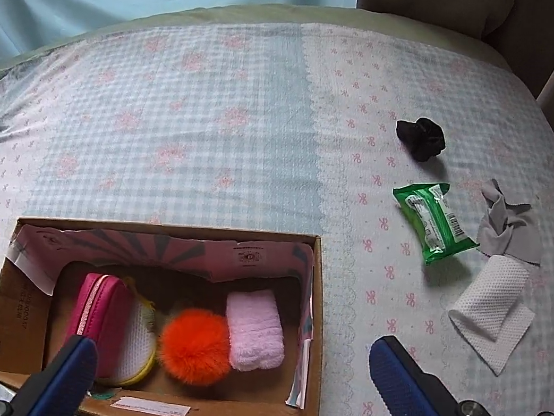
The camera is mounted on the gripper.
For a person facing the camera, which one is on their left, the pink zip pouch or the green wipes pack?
the green wipes pack
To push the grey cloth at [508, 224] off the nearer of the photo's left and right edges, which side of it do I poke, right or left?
left
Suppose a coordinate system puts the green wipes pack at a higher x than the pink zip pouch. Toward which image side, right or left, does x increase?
right
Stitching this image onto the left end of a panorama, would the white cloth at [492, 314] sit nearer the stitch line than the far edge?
yes
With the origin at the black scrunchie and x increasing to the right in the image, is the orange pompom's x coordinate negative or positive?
negative
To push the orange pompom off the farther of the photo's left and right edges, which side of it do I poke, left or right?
left
